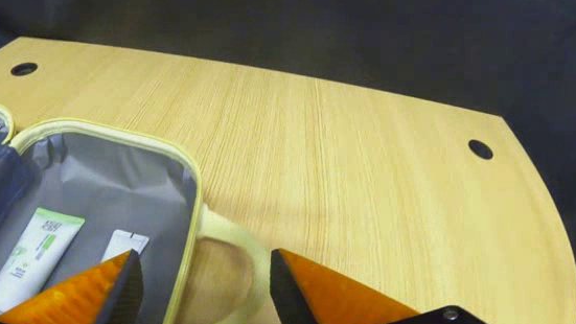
The estimated distance from the light wooden tabletop near (364,168) to point (64,264) is 0.369 m.
The direct distance between point (269,91) and point (412,207) works out to 0.302 m.
The estimated depth of point (412,207) from the camera is 0.414 m.
The distance from the camera to point (64,264) is 0.240 m.
Between point (116,227) and the light wooden tabletop near (364,168), the one more in the foreground is point (116,227).
